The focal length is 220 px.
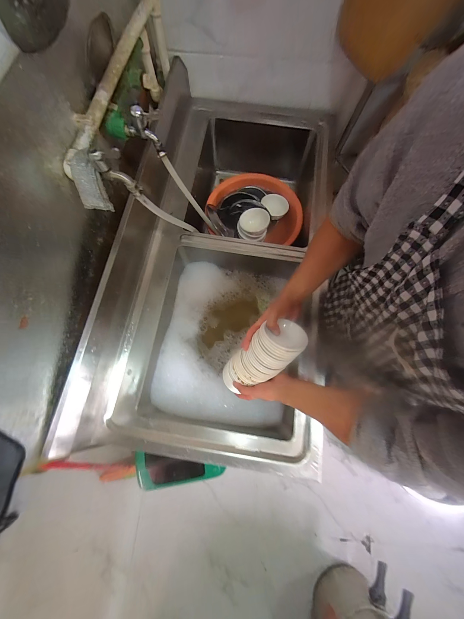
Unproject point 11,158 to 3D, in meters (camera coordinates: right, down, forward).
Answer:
(-0.348, -0.238, 0.342)

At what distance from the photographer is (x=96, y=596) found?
42.47 inches

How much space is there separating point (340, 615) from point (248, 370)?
1.239 meters

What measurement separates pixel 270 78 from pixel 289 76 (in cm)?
7.8

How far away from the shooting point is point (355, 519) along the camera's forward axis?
1167mm

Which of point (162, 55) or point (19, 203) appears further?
point (162, 55)

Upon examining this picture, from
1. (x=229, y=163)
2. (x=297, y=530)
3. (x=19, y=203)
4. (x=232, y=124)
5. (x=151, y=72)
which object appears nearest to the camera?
(x=19, y=203)

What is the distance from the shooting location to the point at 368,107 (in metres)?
0.745

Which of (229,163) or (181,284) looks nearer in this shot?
(181,284)

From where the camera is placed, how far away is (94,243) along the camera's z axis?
537 millimetres

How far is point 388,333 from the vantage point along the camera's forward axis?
1.033 ft

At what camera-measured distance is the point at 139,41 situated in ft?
1.681

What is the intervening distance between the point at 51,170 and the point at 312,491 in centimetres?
169.4

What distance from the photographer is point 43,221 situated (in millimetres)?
394

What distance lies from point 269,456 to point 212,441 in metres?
0.147

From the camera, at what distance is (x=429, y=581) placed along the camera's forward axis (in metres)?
1.071

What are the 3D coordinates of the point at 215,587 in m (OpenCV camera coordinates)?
(-0.084, 1.412, 1.103)

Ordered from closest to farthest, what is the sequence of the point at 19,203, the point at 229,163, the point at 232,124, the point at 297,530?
the point at 19,203, the point at 232,124, the point at 229,163, the point at 297,530

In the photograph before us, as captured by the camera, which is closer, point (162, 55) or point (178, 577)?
point (162, 55)

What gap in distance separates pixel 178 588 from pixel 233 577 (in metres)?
0.285

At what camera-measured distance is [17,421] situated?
403mm

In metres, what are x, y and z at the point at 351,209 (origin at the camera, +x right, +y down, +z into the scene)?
(0.202, -0.168, 0.367)

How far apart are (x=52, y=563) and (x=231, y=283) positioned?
64.30 inches
